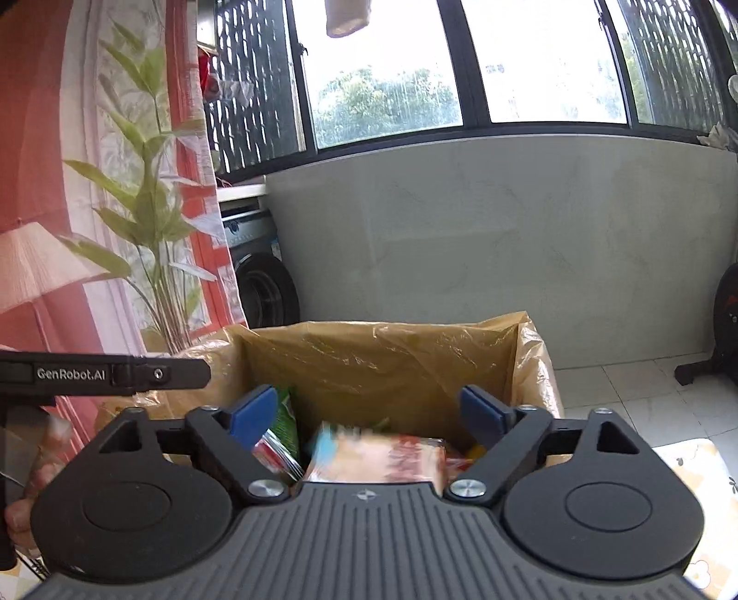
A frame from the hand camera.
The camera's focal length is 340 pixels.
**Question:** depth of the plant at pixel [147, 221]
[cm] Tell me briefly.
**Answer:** The z-distance from the camera to the plant at pixel [147, 221] is 57.0cm.

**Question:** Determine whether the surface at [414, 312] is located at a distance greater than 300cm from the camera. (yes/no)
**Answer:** no

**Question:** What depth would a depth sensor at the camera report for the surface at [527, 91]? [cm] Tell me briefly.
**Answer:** The z-distance from the camera to the surface at [527, 91] is 111.6cm.

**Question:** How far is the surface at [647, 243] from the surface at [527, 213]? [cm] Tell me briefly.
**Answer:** The distance of the surface at [647, 243] from the surface at [527, 213] is about 55.7cm.

